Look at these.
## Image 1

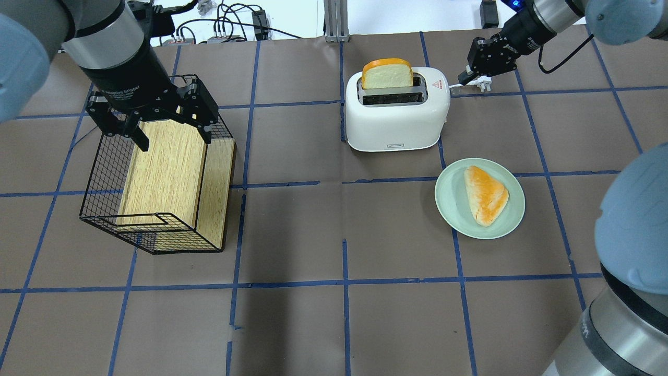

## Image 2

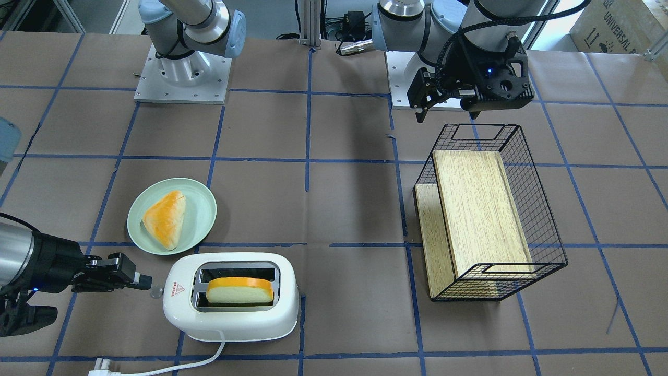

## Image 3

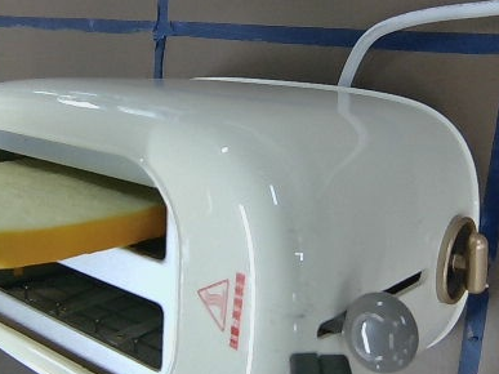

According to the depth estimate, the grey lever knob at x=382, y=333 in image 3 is 176 mm from the camera.
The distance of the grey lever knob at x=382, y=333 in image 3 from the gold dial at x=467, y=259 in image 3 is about 97 mm.
